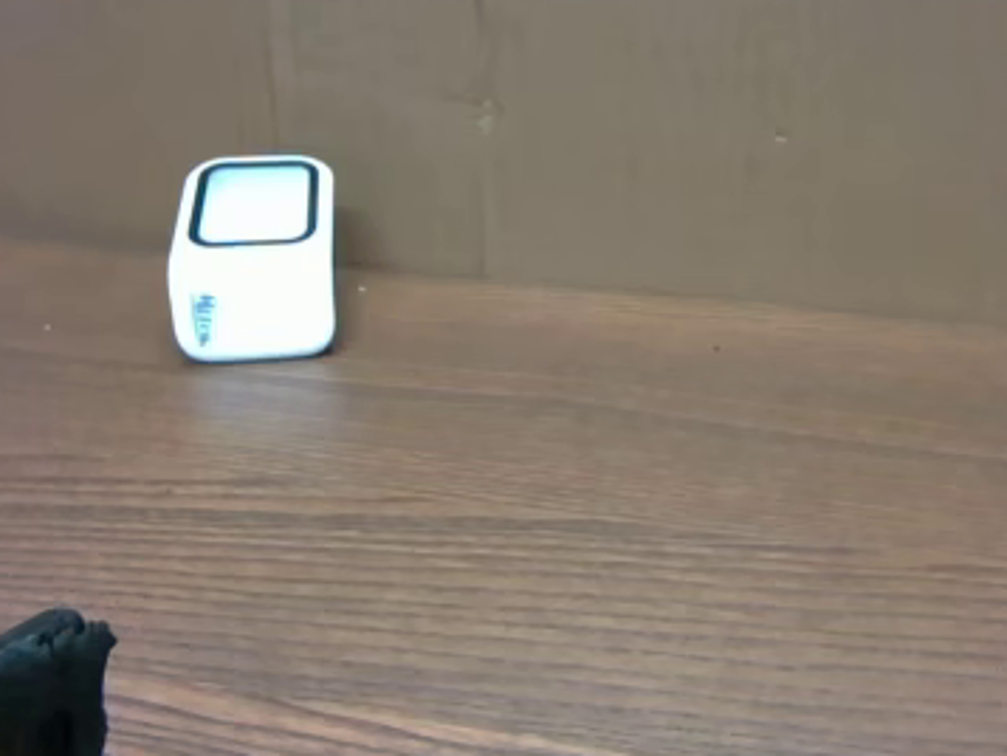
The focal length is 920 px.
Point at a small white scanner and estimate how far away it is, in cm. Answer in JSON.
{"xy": [252, 311], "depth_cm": 51.5}
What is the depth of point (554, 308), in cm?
61.3
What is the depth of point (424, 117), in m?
0.614
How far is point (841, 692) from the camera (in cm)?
32.5
